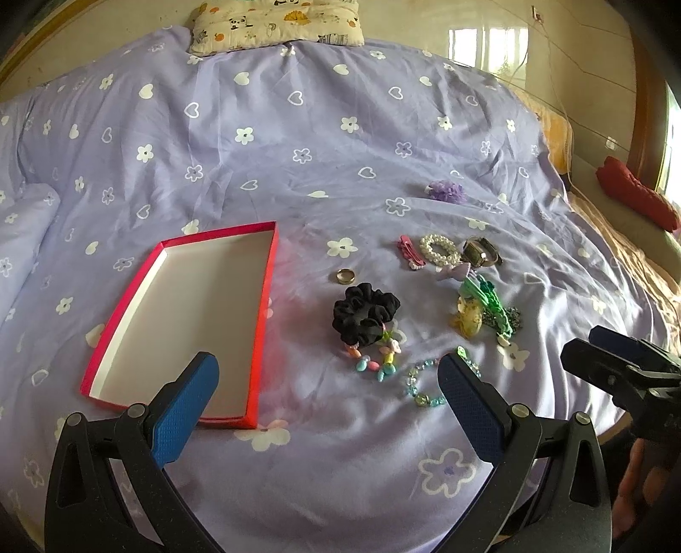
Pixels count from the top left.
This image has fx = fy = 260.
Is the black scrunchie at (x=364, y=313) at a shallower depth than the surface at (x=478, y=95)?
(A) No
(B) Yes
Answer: (B) Yes
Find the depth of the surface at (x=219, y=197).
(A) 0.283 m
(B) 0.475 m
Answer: (B) 0.475 m
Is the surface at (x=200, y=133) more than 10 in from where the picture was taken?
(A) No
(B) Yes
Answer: (B) Yes
